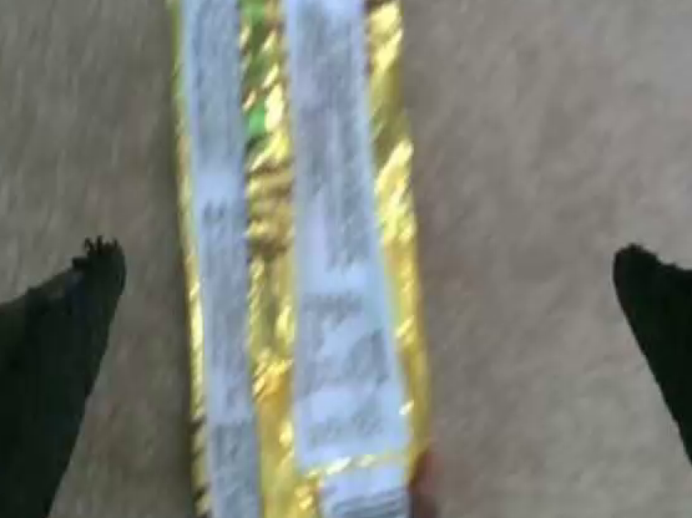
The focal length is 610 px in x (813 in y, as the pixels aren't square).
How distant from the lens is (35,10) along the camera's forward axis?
0.156m

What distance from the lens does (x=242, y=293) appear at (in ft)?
0.559

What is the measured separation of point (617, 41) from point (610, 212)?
0.209ft

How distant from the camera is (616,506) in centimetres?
24.5

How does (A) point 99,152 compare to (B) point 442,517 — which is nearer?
(A) point 99,152

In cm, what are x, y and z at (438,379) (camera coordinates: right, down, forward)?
(3.1, 3.1, 20.7)

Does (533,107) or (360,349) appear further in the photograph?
(533,107)

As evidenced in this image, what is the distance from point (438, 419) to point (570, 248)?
8.7 cm

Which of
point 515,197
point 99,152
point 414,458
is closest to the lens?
point 99,152

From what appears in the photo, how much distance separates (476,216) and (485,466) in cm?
6.8

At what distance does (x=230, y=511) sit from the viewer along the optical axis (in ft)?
0.531

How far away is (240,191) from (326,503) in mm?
72

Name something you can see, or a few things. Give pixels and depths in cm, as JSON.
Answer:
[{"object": "gold snack wrapper", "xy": [292, 239], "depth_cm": 18.0}]

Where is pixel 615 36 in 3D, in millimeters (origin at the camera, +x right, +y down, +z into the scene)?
(124, -77, 283)

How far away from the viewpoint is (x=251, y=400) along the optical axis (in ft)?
0.551

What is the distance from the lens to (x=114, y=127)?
0.536 feet

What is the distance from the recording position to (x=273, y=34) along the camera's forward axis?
0.185 m

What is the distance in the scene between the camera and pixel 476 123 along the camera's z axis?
231 mm
